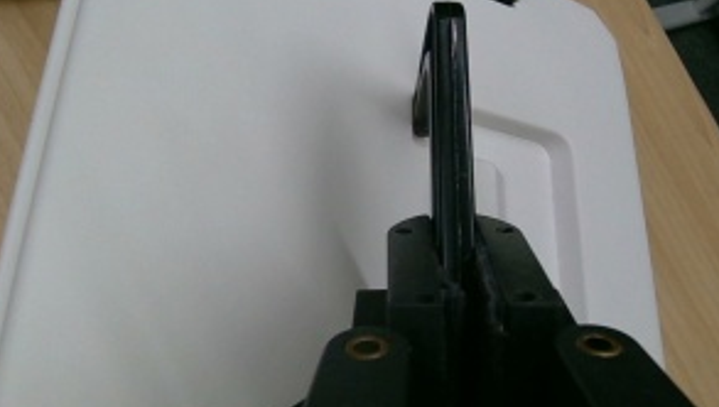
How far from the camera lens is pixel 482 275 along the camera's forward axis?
0.09m

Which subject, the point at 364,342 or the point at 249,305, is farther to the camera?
the point at 249,305

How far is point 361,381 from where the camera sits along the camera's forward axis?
6.3 cm

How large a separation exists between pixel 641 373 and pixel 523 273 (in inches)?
0.94

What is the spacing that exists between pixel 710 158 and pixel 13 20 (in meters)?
0.41

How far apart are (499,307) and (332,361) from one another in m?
0.03

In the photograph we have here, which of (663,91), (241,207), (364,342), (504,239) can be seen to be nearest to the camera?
(364,342)

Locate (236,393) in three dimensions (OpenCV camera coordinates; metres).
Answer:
(-0.034, 0.053, 0.150)

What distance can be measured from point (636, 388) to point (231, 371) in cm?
11.8

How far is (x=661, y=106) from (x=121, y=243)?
352 millimetres

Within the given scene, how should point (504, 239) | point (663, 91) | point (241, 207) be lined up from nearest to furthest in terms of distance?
point (504, 239)
point (241, 207)
point (663, 91)

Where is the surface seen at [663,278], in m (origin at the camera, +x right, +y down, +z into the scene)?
(0.186, 0.046, 0.310)

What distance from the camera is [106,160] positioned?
0.511 ft

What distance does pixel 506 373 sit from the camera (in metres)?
0.07

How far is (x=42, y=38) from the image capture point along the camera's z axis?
242mm

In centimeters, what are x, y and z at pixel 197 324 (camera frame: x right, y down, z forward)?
(-4.5, 3.4, 15.2)

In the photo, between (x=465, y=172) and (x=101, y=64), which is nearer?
(x=465, y=172)

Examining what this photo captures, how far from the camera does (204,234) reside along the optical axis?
0.17 m

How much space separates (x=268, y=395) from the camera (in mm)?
156

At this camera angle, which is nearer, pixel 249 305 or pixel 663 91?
pixel 249 305

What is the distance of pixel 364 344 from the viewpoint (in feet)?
0.23

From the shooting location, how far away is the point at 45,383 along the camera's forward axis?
12.2cm

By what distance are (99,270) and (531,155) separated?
0.21 metres
